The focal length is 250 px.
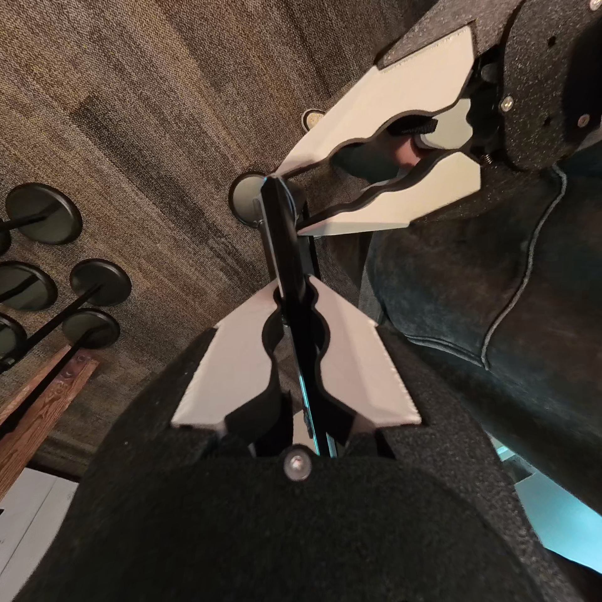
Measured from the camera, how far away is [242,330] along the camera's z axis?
9.3 centimetres

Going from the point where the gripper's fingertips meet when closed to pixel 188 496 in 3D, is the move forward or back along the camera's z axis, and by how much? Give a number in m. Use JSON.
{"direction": "back", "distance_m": 0.106}

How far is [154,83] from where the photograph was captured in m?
0.94

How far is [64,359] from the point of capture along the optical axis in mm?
1096

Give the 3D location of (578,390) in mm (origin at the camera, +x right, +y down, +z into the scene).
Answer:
(157, 51, 143)

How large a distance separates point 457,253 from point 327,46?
4.014 ft

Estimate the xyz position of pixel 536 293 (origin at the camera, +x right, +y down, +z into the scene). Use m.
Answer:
(0.154, -0.005, 0.165)

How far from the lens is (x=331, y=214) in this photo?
0.442ft

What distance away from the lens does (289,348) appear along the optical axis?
1.66m

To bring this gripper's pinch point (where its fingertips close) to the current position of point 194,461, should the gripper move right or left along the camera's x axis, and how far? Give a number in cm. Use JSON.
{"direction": "left", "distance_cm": 2.3}

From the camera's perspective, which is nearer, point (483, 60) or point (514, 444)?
point (483, 60)

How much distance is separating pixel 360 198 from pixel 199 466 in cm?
13.8

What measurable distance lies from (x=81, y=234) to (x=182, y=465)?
4.802ft

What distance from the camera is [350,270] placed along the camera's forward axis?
0.48 meters

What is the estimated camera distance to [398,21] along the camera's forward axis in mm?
991

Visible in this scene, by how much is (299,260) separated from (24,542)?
2.49 m

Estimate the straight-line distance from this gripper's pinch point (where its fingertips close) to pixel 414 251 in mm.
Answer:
150

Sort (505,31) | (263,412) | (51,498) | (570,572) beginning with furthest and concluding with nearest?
1. (51,498)
2. (570,572)
3. (505,31)
4. (263,412)

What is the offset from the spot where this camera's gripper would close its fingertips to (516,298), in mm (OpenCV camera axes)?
(149, 13, 22)

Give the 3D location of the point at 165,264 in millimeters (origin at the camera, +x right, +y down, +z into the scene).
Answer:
(-672, -181, 1254)

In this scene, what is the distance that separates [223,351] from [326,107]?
1313mm

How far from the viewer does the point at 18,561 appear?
138.0cm

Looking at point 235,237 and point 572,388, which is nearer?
point 572,388

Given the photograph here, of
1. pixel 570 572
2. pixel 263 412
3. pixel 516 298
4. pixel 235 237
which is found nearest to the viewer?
pixel 263 412

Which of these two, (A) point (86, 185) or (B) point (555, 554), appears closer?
(B) point (555, 554)

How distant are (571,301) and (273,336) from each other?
0.587 ft

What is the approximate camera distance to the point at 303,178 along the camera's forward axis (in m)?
1.19
